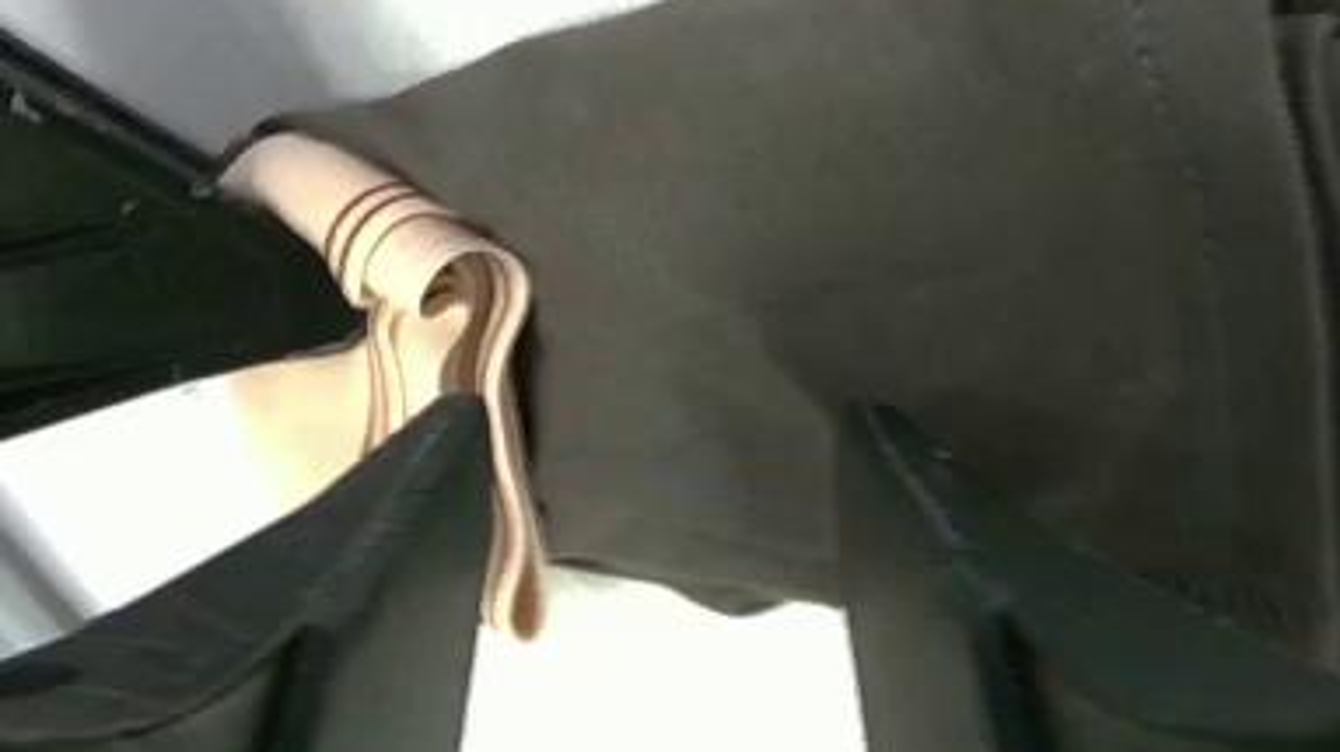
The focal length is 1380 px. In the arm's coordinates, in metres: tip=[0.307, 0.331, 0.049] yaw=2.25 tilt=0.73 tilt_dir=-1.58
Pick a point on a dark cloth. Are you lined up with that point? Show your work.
Dark cloth: pixel (1047, 166)
Spot straight below the gripper: (777, 303)
Error right in the image ≈ 0.031 m
Error up in the image ≈ 0.025 m
Image right, in the arm's axes = (cos(yaw), sin(yaw)) = (cos(2.25), sin(2.25)) = (-0.628, 0.778)
Image up, in the arm's axes = (-sin(yaw), cos(yaw)) = (-0.778, -0.628)
Move = error right * image right + error up * image up = 0.031 * (-0.628, 0.778) + 0.025 * (-0.778, -0.628) = (-0.039, 0.008) m
Goal = tip + move = (0.307, 0.331) + (-0.039, 0.008) = (0.268, 0.339) m
Distance to move = sqrt((-0.039)^2 + 0.008^2) = 0.040 m
Lined up (within 0.02 m)? 0.040 >= 0.02, so no
